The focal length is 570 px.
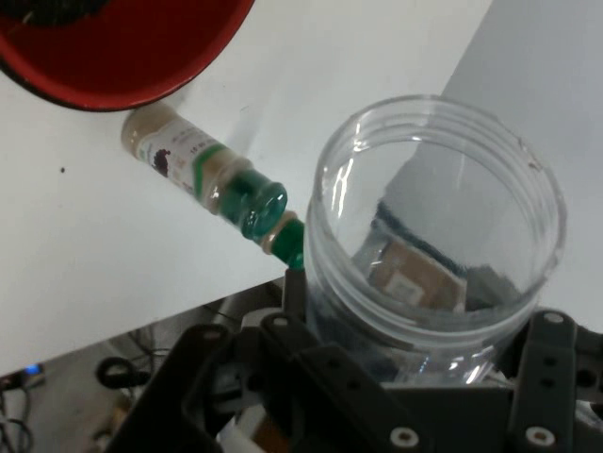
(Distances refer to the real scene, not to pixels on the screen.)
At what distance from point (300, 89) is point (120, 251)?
0.200m

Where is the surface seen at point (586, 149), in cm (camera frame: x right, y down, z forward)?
(50.1, -13.4, 101.4)

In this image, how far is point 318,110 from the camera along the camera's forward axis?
1.742ft

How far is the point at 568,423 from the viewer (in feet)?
0.322

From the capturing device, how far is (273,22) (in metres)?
0.401

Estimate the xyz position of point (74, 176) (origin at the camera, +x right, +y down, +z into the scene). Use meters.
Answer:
(-0.130, -0.029, 0.330)

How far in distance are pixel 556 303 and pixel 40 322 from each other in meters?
0.987

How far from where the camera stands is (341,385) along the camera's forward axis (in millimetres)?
105

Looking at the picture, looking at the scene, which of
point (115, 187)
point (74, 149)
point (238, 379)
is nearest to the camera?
point (238, 379)

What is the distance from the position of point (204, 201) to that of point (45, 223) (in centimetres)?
9.4

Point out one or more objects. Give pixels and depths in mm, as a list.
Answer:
- red bowl (113, 51): 257 mm

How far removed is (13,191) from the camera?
301mm

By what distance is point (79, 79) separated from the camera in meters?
0.230

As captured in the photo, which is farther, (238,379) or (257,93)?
(257,93)

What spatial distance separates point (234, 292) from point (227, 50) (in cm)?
29.9

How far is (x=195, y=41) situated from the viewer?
10.70 inches

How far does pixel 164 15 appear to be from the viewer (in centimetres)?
27.2

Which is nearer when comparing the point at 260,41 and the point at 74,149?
the point at 74,149
